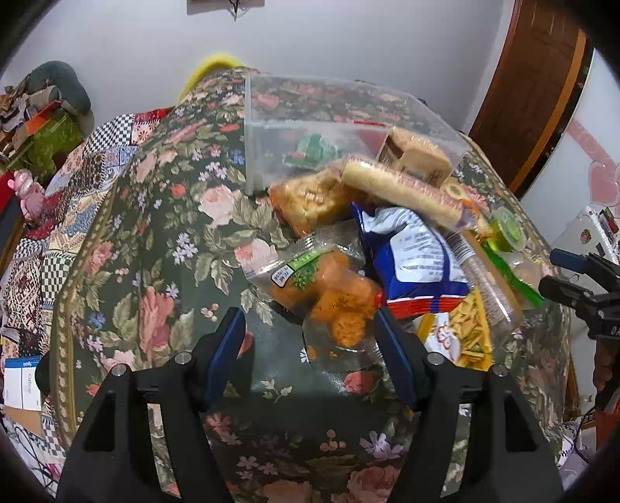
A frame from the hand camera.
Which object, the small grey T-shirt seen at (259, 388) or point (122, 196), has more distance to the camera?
I'd need a view that shows the small grey T-shirt, and this one doesn't.
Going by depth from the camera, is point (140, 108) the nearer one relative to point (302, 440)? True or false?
false
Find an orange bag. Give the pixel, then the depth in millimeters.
(329, 298), 129 mm
